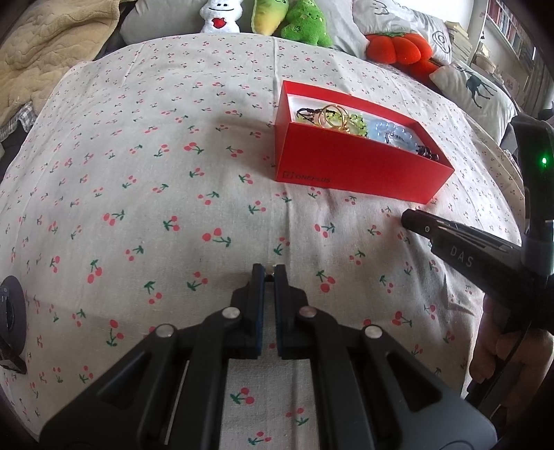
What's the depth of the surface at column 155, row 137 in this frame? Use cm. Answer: Relative to the camera, the surface at column 155, row 137 sits at a depth of 17.6 cm.
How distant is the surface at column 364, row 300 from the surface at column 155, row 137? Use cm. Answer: Between the surface at column 155, row 137 and the surface at column 364, row 300, the distance is 22.4 cm.
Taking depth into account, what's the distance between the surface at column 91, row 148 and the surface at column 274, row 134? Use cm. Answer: The straight-line distance between the surface at column 91, row 148 and the surface at column 274, row 134 is 20.2 cm.
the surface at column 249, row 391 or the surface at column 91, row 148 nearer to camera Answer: Of the surface at column 249, row 391 and the surface at column 91, row 148, nearest the camera position is the surface at column 249, row 391.
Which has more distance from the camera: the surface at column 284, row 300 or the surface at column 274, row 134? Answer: From the camera's viewpoint, the farther of the surface at column 274, row 134 and the surface at column 284, row 300 is the surface at column 274, row 134.
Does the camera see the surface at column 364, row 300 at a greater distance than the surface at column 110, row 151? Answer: no
